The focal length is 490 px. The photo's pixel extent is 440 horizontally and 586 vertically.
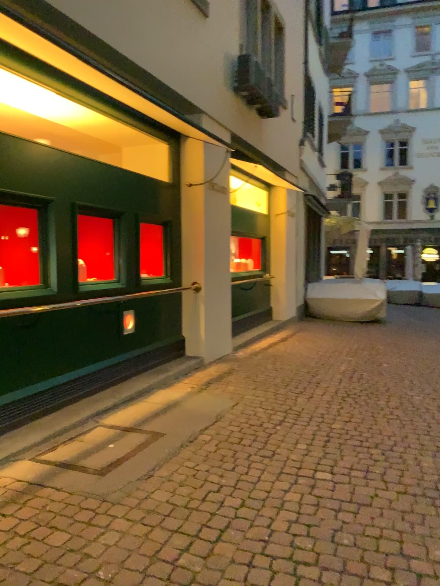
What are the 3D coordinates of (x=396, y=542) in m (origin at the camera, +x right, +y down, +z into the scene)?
(0.85, 1.23, 2.33)

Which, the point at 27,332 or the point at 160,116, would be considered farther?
the point at 160,116

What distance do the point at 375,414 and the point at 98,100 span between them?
3.68 metres

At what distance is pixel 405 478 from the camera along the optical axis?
9.84ft

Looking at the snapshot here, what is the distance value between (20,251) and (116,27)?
215cm

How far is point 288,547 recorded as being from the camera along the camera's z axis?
228cm

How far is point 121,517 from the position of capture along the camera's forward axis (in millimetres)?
2471

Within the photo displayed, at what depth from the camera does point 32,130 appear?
3742 mm

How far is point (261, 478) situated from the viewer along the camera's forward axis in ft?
9.76

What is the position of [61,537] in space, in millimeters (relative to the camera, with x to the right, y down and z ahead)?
(-734, 1175, 2271)

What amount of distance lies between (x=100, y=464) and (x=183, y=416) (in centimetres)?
107

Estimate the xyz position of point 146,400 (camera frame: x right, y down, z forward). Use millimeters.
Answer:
(-654, 1032, 4395)

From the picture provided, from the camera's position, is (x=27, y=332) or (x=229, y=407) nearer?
(x=27, y=332)

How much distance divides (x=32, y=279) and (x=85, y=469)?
1.76 meters

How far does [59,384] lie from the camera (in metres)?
4.08

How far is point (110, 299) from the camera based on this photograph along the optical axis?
4816 millimetres

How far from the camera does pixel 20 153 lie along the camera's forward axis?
3.62 metres

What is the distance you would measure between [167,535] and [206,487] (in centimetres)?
52

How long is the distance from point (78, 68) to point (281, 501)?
2.96 metres

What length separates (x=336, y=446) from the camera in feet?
11.5
